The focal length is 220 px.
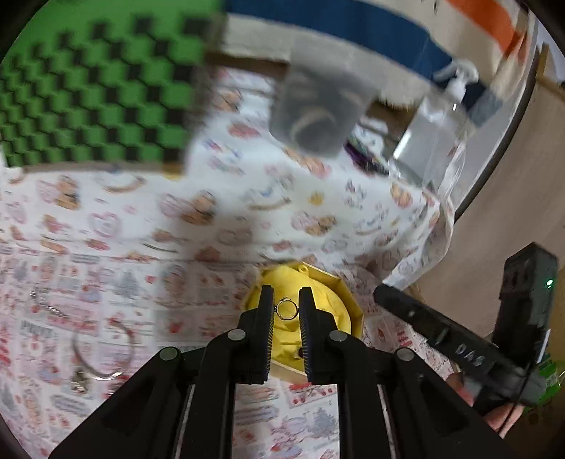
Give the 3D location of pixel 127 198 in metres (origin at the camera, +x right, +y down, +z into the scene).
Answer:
(-0.128, -0.026, 0.149)

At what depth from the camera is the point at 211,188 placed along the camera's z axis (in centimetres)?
17.0

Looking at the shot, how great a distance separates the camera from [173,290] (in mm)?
202

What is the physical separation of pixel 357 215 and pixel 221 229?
0.14 m

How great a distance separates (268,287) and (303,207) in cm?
11.6

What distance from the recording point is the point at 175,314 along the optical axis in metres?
0.19

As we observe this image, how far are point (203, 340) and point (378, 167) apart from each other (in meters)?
0.26

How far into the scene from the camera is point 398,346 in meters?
0.24

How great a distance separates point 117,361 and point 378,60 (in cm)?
39.8

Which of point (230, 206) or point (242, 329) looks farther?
point (230, 206)

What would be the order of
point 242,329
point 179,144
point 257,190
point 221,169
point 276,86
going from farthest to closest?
point 276,86 → point 257,190 → point 221,169 → point 179,144 → point 242,329

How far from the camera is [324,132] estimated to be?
7.14 inches

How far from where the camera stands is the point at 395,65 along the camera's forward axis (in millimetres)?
175

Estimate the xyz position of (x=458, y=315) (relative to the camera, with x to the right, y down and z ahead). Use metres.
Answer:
(0.307, 0.148, 0.273)

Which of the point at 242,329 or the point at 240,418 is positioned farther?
the point at 240,418

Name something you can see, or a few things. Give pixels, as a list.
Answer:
- silver bangle [101,352]
- tiny gold ring [287,309]

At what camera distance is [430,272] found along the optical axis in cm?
34.2

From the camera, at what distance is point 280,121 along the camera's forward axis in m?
0.19
